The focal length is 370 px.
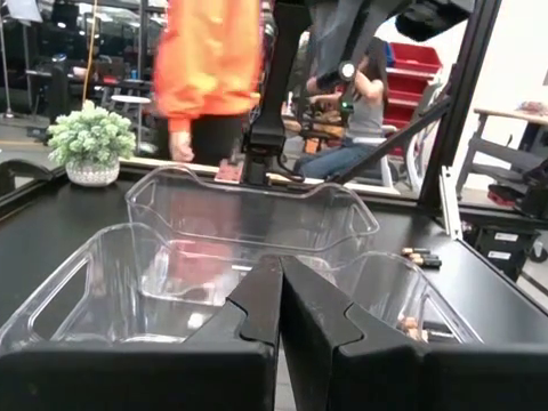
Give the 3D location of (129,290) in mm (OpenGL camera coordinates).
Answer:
(-144, -85, -355)

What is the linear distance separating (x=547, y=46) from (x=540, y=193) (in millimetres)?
3465

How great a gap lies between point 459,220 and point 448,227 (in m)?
0.026

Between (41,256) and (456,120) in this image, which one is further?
(456,120)

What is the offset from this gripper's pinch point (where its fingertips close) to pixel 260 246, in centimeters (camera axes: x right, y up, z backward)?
(-2.2, -3.9, -43.3)

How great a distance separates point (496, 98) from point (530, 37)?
1.788 feet

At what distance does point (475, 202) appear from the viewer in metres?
0.882

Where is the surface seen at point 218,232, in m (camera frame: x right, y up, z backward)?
(-0.088, -0.042, -0.573)

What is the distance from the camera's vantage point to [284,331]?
0.089m

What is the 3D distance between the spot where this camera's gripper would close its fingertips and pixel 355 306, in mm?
39

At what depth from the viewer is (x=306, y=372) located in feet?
0.242

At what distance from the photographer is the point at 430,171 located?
839 millimetres

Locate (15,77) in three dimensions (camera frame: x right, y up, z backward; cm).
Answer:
(-272.5, 135.6, -366.6)

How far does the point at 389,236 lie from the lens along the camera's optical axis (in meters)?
0.711

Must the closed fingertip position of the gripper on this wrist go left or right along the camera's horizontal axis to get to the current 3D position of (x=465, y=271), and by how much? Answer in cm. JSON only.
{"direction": "right", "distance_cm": 30.5}

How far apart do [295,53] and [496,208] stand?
0.580 m

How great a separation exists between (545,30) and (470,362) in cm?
433.4

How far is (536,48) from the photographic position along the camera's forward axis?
3.425 metres

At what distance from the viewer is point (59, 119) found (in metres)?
0.697

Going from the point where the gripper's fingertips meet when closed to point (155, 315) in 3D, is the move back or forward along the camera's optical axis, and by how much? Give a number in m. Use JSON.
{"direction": "forward", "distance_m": 0.257}

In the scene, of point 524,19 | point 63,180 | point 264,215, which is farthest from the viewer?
point 524,19

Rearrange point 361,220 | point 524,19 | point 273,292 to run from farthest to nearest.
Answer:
point 524,19
point 361,220
point 273,292

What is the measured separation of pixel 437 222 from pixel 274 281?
822 millimetres

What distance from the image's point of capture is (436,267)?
61.6cm

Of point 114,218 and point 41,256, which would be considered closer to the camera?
point 41,256

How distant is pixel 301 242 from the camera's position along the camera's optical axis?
570 millimetres

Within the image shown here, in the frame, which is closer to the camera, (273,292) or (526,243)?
(273,292)
